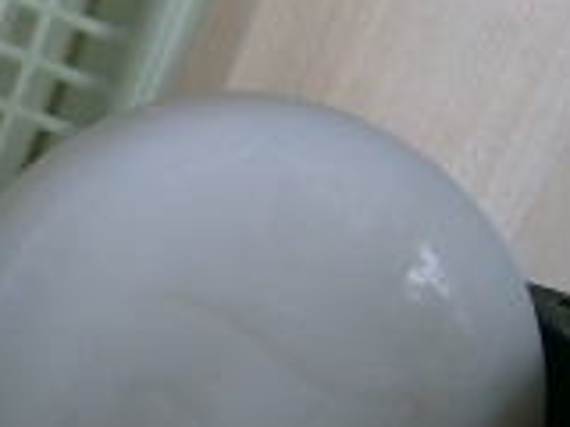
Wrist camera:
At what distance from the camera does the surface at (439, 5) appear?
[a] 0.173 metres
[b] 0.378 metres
[a]
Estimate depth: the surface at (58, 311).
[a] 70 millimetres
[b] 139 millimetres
[a]
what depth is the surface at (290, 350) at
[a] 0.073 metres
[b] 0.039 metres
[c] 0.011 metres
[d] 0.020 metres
[a]
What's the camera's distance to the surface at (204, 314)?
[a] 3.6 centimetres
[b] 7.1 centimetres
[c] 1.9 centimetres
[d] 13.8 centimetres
[b]
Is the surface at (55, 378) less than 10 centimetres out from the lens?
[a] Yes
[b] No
[a]
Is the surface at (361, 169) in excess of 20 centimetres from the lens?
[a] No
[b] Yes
[a]
